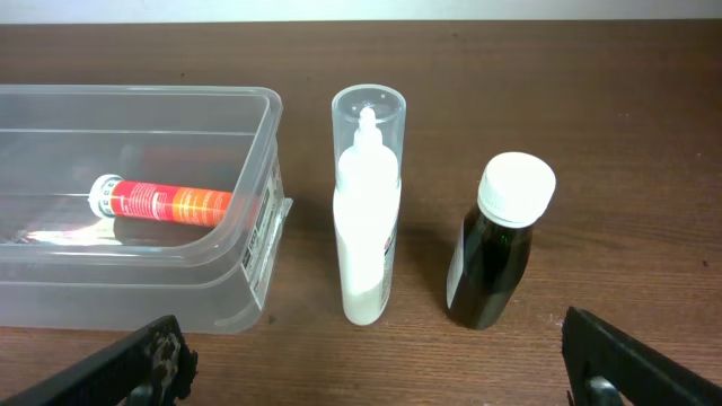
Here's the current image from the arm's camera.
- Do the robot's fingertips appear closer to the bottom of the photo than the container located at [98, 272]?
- Yes
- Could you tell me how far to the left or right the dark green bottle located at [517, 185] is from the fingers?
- 6.7cm to the right
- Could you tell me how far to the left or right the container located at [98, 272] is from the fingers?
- 12.0cm to the left
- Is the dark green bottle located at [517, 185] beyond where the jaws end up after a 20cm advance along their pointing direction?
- No
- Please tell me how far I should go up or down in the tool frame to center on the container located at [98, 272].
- 2.8cm down
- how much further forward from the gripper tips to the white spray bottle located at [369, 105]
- About 8.0cm
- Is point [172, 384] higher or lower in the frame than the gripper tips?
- Lower
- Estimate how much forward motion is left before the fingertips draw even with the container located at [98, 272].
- About 6.6cm
